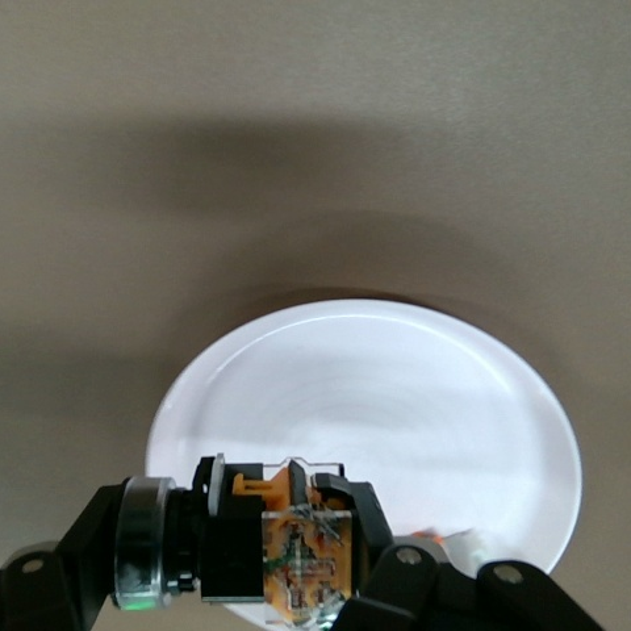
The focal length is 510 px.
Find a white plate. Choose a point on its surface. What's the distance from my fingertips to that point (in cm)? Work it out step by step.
Where the fingertips would meet: at (234, 502), depth ~ 16.4 cm
White plate: at (395, 391), depth ~ 21.5 cm
Forward = object depth - fingertip depth = 21.5 - 16.4 = 5.1 cm
Right of the fingertips ~ 6.4 cm
Down from the fingertips ~ -2.9 cm
Distance = sqrt(forward**2 + right**2 + down**2) = sqrt(5.1**2 + 6.4**2 + (-2.9)**2) = 8.7 cm
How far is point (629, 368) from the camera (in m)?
0.205
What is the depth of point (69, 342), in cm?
23.4
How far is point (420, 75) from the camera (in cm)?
17.8
